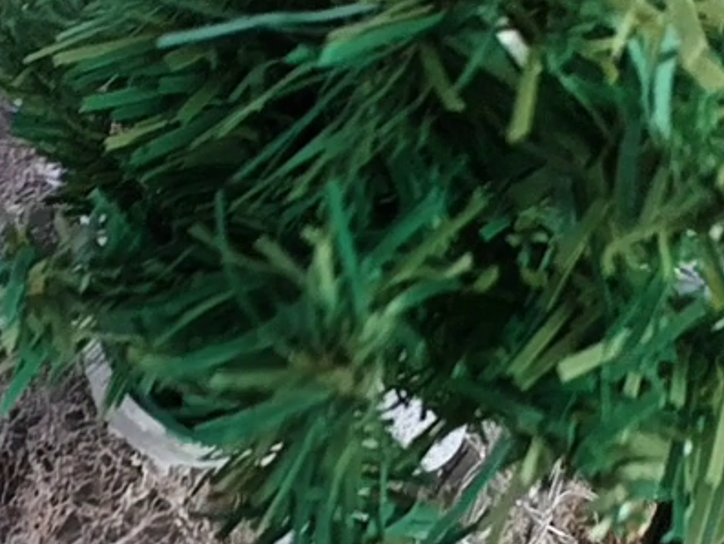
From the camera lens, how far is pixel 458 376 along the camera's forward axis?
72mm

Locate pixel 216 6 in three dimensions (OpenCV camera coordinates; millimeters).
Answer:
(-17, -32, 70)

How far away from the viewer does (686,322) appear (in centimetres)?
6.0

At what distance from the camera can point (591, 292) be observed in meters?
0.063

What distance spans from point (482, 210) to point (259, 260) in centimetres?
2.5

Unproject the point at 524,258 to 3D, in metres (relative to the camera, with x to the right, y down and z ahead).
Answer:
(0.018, -0.002, 0.066)

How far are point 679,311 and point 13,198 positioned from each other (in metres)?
0.266

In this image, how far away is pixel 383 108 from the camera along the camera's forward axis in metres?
0.065

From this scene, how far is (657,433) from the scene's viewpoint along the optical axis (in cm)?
6.6

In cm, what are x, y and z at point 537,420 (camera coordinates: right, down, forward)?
(2.0, 1.7, 6.8)

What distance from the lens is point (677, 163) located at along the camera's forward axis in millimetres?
56

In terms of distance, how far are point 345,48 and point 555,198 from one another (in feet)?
0.085

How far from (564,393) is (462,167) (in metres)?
0.027

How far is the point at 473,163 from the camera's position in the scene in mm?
66

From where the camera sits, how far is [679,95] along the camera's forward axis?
2.24 inches

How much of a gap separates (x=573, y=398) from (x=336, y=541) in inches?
1.47

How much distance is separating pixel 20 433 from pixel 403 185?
0.685 ft

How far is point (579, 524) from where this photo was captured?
33.6cm
